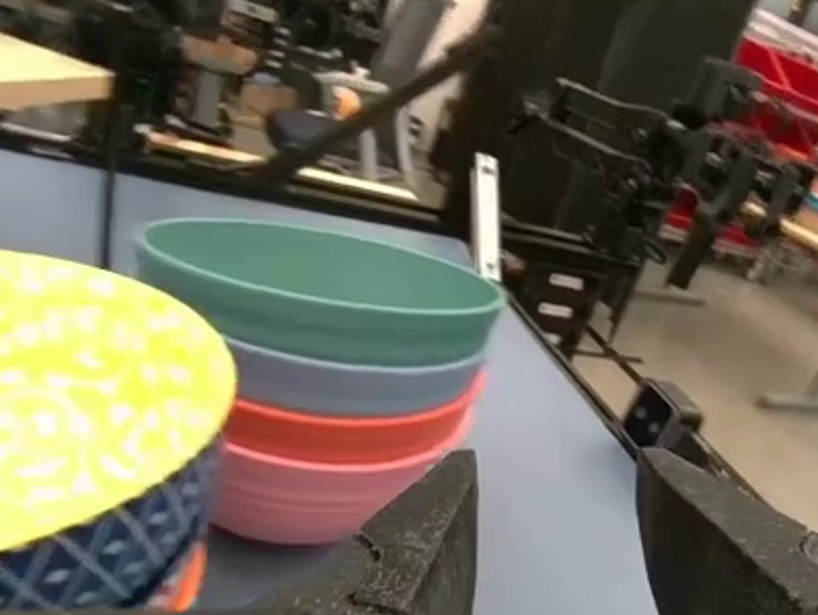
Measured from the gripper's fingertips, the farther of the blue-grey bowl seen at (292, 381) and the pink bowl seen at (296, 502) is the pink bowl.
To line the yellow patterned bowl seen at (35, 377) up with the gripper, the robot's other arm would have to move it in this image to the right.
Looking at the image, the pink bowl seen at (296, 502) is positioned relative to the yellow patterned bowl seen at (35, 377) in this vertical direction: down.
